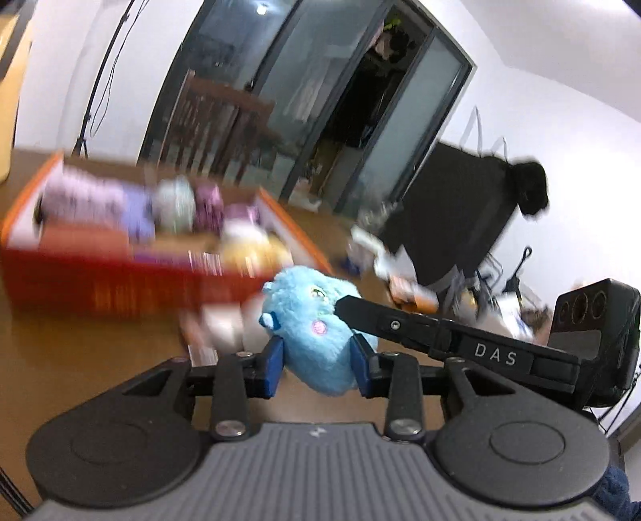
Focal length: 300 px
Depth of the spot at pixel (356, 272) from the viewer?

roughly 54.5 centimeters

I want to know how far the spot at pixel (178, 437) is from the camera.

roughly 5.3 centimeters

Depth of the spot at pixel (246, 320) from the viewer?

roughly 24.5 centimeters

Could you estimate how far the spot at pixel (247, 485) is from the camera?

roughly 4.3 centimeters

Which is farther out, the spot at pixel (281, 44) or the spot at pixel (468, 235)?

the spot at pixel (281, 44)

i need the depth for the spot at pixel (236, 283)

roughly 26.4 centimeters

